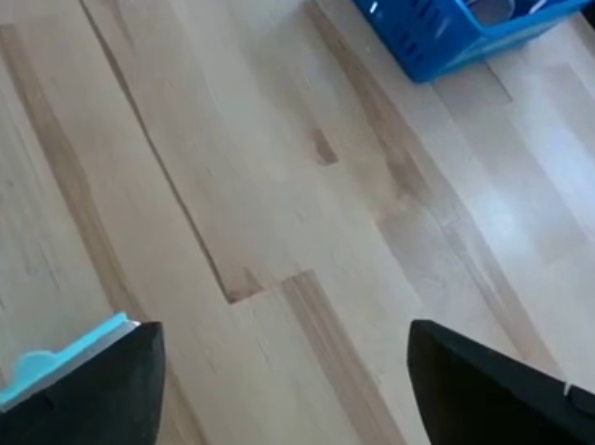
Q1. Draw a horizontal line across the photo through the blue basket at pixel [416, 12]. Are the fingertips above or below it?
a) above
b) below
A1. b

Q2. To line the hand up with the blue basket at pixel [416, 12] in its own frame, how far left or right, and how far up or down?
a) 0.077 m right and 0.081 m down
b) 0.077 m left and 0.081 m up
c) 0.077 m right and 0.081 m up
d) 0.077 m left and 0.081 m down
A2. c

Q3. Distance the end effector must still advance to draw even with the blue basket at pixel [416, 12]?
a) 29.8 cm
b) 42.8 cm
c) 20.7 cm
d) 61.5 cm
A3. c

